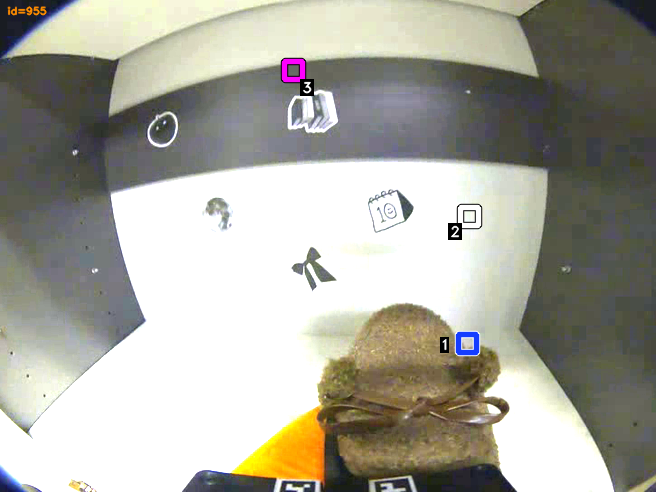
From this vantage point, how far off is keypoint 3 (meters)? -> 0.234m
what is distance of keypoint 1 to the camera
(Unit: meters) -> 0.273m
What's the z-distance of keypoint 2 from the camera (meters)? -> 0.255m
